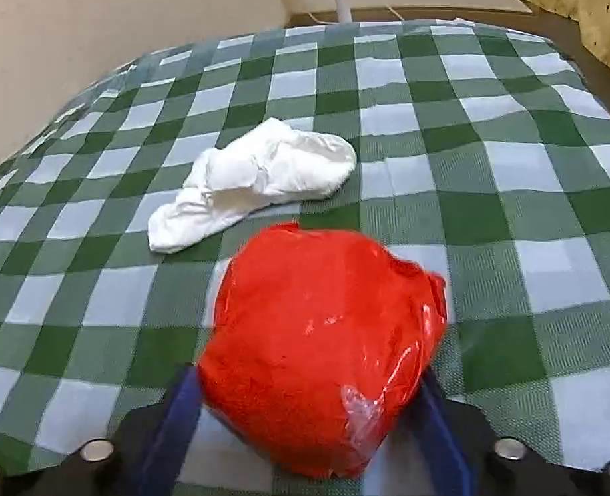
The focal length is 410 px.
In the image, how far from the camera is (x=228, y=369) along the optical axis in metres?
0.106

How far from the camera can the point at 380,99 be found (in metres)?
0.235

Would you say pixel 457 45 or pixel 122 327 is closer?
pixel 122 327

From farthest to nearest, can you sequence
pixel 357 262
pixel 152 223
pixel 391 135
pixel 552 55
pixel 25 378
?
pixel 552 55 > pixel 391 135 > pixel 152 223 > pixel 25 378 > pixel 357 262

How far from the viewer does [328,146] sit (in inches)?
7.10

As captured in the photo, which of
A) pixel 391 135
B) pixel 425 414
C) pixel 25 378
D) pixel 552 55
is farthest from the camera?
pixel 552 55

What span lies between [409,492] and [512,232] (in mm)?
102

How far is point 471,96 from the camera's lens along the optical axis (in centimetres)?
21.6

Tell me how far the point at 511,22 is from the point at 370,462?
142.4cm

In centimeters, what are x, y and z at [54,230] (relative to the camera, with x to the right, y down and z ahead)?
(-15.0, -1.2, 21.4)

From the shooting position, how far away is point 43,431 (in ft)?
0.410

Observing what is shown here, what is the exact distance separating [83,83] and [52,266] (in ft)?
1.105

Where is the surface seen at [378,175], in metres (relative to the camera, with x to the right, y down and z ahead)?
(0.033, -0.033, 0.182)

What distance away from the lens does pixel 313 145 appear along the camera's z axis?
7.14 inches

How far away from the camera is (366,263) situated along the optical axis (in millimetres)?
118

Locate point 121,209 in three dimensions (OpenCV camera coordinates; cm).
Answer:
(-10.3, -2.2, 21.4)

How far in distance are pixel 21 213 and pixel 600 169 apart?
34.2cm

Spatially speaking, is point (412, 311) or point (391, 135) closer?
point (412, 311)

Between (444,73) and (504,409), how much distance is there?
21.5cm

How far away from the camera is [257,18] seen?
0.970 m

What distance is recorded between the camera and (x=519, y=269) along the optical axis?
0.134 m

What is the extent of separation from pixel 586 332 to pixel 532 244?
41mm

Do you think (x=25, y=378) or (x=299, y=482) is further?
(x=25, y=378)
